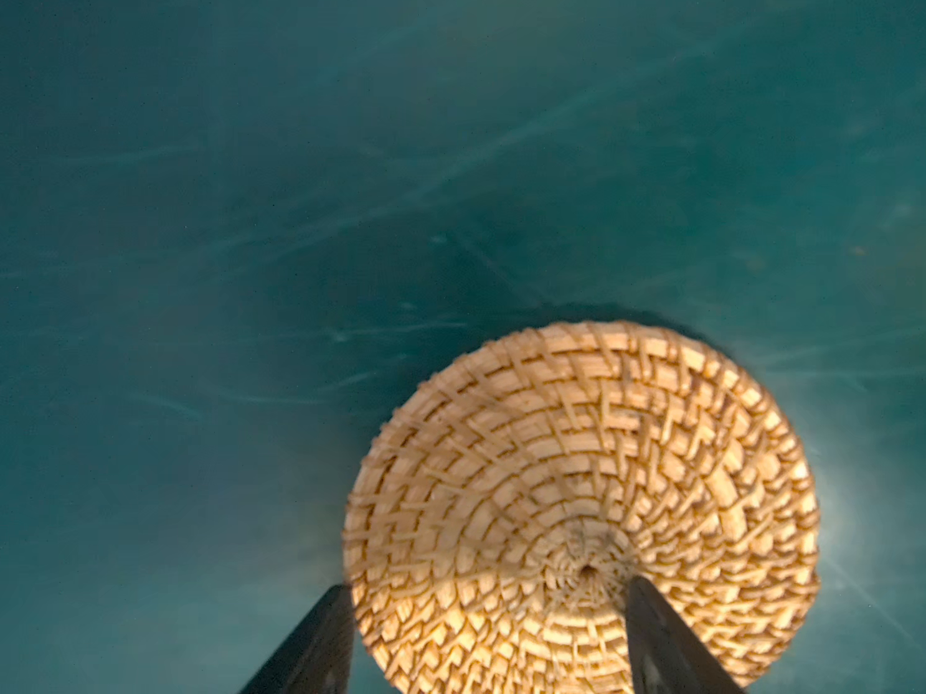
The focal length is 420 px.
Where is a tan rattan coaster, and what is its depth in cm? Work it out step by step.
Location: (594, 454)
Opposite edges: (347, 508), (817, 508)
Apparent span = 817 - 347 = 470 px
Actual span ≈ 10.4 cm
Depth = focal length × actual span / apparent span = 420 × 10.4 / 470 = 9.3 cm
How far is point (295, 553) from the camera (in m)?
0.10
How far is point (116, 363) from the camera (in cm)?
8.6
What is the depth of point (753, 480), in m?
0.09
